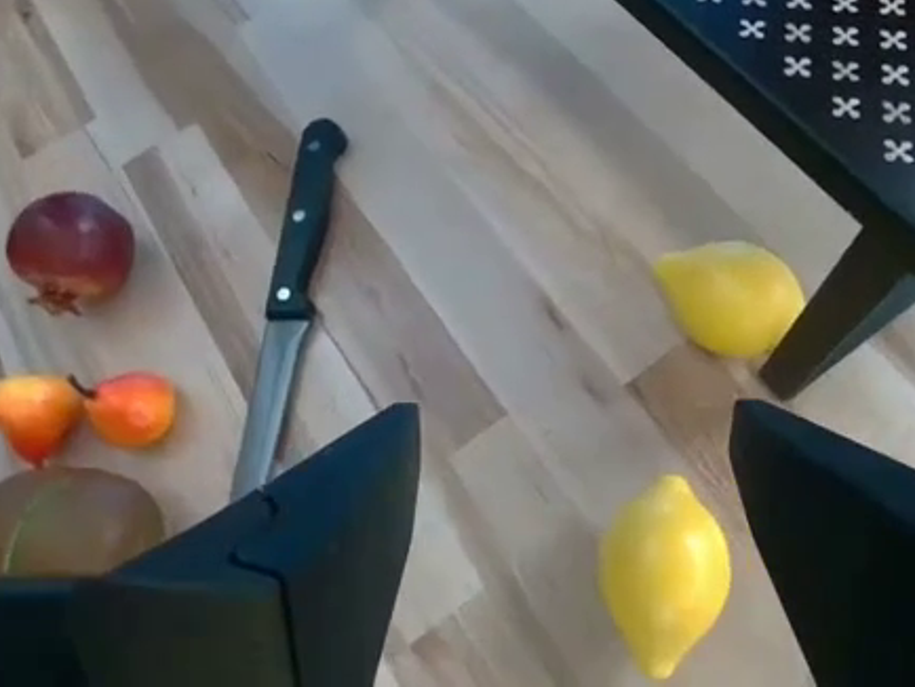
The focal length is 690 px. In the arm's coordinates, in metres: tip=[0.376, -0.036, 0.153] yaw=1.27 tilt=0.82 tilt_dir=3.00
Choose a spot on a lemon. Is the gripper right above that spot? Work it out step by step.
Lemon: pixel (665, 574)
Spot straight below the gripper: (626, 537)
Gap right in the picture ≈ 0.011 m
Gap up in the picture ≈ -0.011 m
Picture right, in the arm's axes = (cos(yaw), sin(yaw)) = (cos(1.27), sin(1.27)) = (0.296, 0.955)
Picture up, in the arm's axes = (-sin(yaw), cos(yaw)) = (-0.955, 0.296)
Move = gap right × picture right + gap up × picture up = 0.011 × (0.296, 0.955) + (-0.011) × (-0.955, 0.296) = (0.014, 0.007) m
Goal = tip + move = (0.376, -0.036) + (0.014, 0.007) = (0.390, -0.029) m
Length of the move = √(0.014² + 0.007²) = 0.016 m
Lined up (within 0.02 m)? 0.016 < 0.02, so yes
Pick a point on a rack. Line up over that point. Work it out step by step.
Rack: pixel (892, 55)
Spot straight below the gripper: (626, 537)
Gap right in the picture ≈ 0.074 m
Gap up in the picture ≈ 0.097 m
Picture right, in the arm's axes = (cos(yaw), sin(yaw)) = (cos(1.27), sin(1.27)) = (0.296, 0.955)
Picture up, in the arm's axes = (-sin(yaw), cos(yaw)) = (-0.955, 0.296)
Move = gap right × picture right + gap up × picture up = 0.074 × (0.296, 0.955) + 0.097 × (-0.955, 0.296) = (-0.071, 0.099) m
Goal = tip + move = (0.376, -0.036) + (-0.071, 0.099) = (0.305, 0.063) m
Length of the move = √((-0.071)² + 0.099²) = 0.122 m
Lined up before the move (within 0.02 m)? 0.122 ≥ 0.02, so no
